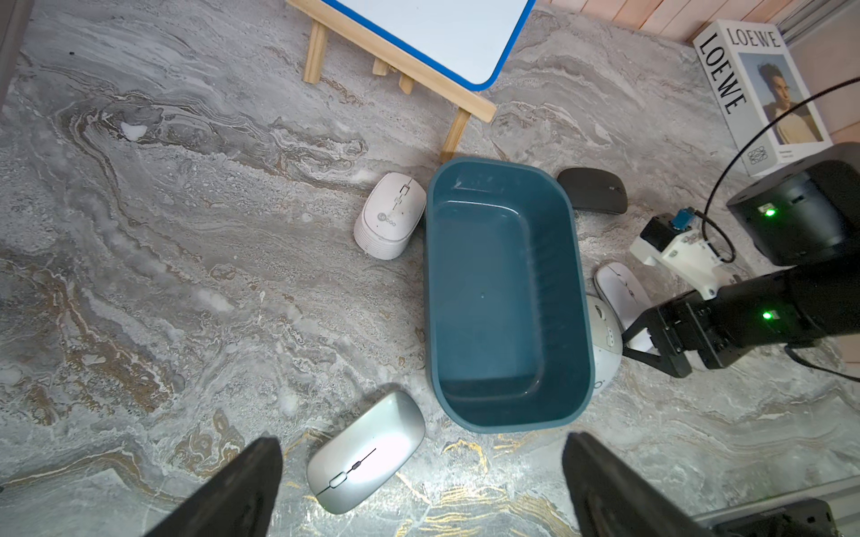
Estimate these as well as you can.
1. Using camera axes x right, y down, z forward, what displacement in cm would take the gripper's fingertips to the wooden easel?
(-8.9, -26.9, 18.2)
